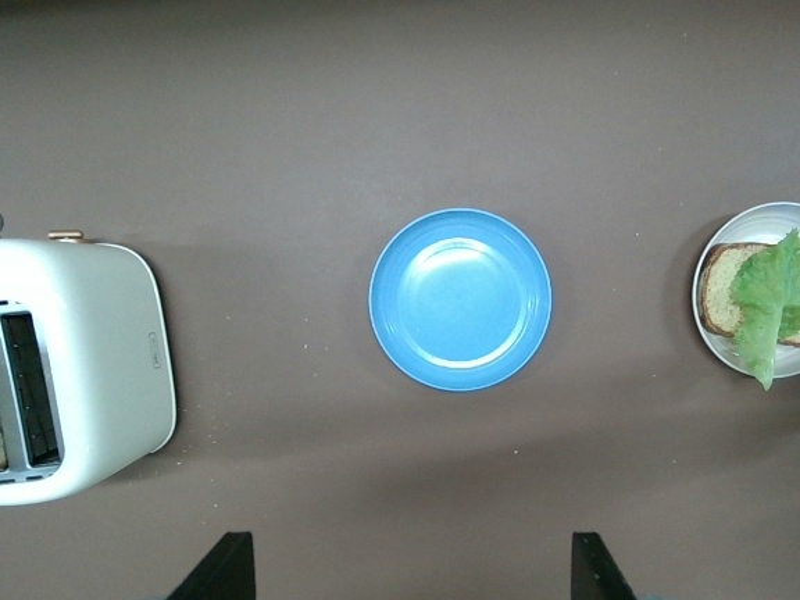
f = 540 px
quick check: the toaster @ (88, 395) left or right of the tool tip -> That's left.
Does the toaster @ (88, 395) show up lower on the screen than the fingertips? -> No.
